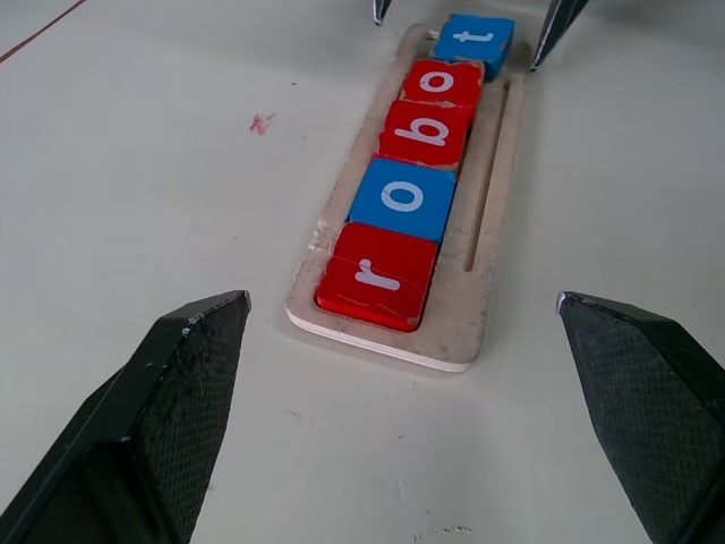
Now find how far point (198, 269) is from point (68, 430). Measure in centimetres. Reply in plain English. Estimated: 9.5 cm.
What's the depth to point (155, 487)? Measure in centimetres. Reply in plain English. 6.1 cm or so.
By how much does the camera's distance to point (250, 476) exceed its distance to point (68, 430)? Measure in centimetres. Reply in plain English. By about 5.9 cm.
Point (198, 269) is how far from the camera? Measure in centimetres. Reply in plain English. I'd estimate 15.0 cm.
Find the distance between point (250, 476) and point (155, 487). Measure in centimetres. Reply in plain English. 6.1 cm or so.
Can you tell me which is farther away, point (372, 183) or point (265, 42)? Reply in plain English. That would be point (265, 42).
